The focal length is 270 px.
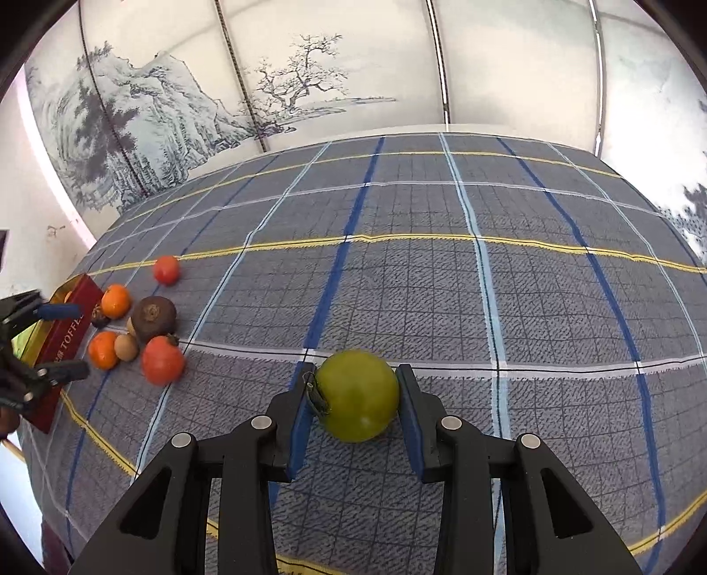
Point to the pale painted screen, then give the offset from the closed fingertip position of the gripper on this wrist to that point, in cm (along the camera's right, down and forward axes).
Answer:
(354, 67), offset (-0.2, -58.0, 33.4)

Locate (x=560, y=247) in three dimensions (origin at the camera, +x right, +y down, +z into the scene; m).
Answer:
(0.165, -0.042, 0.169)

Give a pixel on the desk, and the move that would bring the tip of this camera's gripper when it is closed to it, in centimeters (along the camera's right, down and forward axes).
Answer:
(442, 288), offset (5.4, -4.4, 3.7)

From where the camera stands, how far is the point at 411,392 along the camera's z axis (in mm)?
93

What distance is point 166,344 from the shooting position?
0.15m

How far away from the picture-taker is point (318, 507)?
0.09 m

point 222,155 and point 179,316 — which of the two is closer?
point 179,316

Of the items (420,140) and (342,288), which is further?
(420,140)

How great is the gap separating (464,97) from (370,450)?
70.9cm

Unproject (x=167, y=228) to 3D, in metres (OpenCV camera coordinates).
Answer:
(-0.311, -0.119, 0.363)

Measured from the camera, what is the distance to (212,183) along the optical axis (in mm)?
463

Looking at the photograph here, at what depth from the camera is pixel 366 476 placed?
0.10 metres

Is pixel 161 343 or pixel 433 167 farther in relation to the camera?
pixel 433 167

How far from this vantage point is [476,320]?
0.474ft

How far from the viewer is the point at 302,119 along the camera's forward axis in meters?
0.58

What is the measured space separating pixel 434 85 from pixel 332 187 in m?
0.46

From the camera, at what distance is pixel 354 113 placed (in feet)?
1.83

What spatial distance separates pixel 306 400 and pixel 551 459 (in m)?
0.09

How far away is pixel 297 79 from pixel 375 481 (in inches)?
29.53
